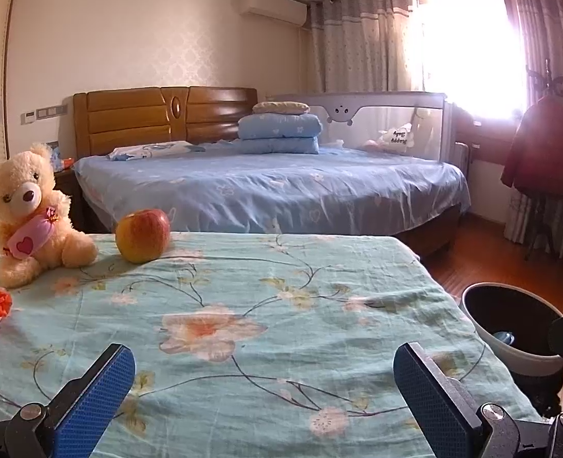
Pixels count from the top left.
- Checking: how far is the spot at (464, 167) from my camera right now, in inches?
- approx. 84.8 inches
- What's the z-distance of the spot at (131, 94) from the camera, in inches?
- approx. 87.7 inches
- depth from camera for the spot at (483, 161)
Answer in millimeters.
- approx. 2275 millimeters
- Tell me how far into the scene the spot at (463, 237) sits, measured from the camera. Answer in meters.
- approx. 2.020 meters
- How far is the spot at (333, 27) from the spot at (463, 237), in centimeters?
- approx. 254.6 centimeters
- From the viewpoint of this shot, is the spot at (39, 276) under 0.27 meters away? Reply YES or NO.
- NO
